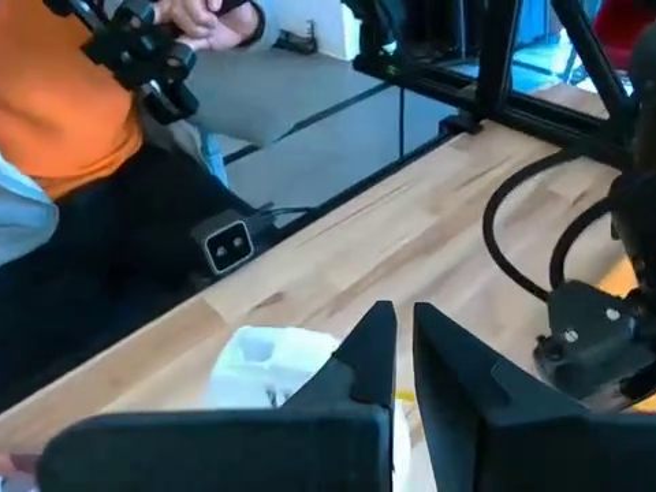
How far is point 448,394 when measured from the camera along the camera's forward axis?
69 millimetres

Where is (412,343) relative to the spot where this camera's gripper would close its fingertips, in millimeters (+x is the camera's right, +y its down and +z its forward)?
(-3, 2, -15)

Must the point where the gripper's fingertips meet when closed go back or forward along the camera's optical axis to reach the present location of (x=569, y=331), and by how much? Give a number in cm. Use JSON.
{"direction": "forward", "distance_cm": 6.1}

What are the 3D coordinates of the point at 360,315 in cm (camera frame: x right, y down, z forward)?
(2.9, 6.1, 38.6)

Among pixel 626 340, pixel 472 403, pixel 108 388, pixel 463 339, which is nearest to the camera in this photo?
pixel 472 403

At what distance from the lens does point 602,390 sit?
0.531 ft

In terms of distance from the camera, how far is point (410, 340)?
9.2 centimetres

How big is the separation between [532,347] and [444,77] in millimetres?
476

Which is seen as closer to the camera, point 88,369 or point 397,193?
point 88,369

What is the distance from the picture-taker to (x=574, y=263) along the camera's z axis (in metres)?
0.40

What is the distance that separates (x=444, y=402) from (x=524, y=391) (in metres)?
0.01

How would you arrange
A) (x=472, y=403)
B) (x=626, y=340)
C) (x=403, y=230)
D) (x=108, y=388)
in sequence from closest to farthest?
1. (x=472, y=403)
2. (x=626, y=340)
3. (x=108, y=388)
4. (x=403, y=230)

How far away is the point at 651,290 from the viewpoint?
0.556 feet

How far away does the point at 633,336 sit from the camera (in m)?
0.16

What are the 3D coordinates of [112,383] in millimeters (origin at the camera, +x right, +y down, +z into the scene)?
(-166, 107, 357)

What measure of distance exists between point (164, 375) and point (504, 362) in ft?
1.10

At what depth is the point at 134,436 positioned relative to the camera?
0.04 metres

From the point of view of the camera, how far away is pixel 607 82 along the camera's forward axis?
0.47 meters

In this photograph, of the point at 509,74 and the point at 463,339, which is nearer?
the point at 463,339

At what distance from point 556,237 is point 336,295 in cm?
23.4

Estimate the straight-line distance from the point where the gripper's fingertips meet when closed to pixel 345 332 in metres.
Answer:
0.27

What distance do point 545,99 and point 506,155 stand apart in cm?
13.6

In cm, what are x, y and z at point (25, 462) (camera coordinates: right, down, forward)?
(-19.9, 14.4, 31.0)

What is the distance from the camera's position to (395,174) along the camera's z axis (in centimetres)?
54.2

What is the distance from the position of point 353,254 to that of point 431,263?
78 mm

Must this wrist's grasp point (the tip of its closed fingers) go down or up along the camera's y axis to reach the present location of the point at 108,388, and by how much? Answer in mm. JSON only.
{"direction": "down", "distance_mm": 91}

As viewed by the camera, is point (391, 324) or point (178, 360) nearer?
point (391, 324)
